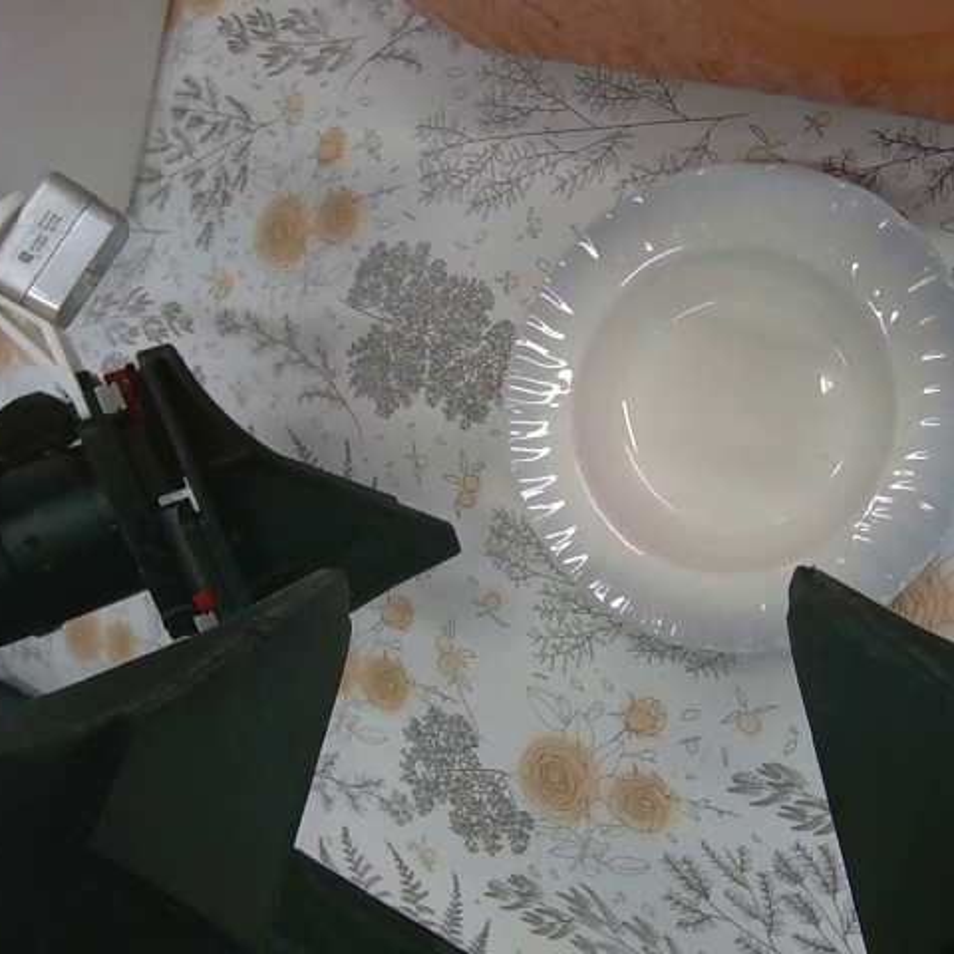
**Question:** Should the end effector go left or right so it's aligned with the white ribbed plate seen at (744, 410)?
**Answer:** Right

**Question:** if the hand moves 30 centimetres straight ahead, does it still fall short of the white ribbed plate seen at (744, 410)
**Answer:** Nope

